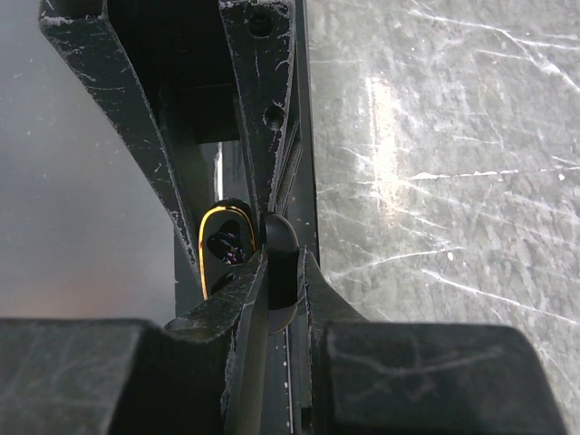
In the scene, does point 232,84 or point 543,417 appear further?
point 232,84

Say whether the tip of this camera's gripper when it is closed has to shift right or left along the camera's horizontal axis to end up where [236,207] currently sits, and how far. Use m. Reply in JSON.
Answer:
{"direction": "left", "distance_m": 0.020}

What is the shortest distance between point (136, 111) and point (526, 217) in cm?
37.9

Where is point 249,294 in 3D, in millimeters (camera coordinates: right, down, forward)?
(-13, 21, 96)

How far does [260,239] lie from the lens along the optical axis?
148 mm

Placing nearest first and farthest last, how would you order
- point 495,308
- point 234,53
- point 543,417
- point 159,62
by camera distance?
point 543,417
point 234,53
point 159,62
point 495,308

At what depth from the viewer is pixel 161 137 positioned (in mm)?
136

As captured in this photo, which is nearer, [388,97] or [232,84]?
[232,84]

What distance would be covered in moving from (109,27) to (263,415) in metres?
0.361

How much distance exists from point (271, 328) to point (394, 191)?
10.70 inches

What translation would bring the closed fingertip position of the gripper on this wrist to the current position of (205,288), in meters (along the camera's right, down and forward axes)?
(-0.034, 0.013, 0.004)

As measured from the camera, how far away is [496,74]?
0.388 meters

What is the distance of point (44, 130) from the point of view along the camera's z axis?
1.388 ft

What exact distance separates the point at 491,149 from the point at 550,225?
0.316ft

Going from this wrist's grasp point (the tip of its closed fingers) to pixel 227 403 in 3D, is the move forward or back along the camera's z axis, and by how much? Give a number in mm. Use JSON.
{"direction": "back", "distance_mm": 83}

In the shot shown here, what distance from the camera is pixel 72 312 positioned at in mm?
389

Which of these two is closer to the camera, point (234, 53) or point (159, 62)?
point (234, 53)

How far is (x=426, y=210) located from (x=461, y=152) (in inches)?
2.92

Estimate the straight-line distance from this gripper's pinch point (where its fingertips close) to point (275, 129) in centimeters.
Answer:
5.3

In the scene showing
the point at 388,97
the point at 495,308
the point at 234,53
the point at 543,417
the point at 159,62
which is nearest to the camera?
the point at 543,417

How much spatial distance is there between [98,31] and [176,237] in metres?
0.303

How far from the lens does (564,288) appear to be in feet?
1.149

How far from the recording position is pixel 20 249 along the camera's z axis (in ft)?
1.328

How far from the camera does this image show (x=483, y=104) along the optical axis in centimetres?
38.4

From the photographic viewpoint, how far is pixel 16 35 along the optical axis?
447mm

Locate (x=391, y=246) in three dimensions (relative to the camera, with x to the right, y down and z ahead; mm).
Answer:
(98, 33, 371)

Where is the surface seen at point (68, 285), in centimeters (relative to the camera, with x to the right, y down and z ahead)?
(-25.4, 7.8, 39.3)
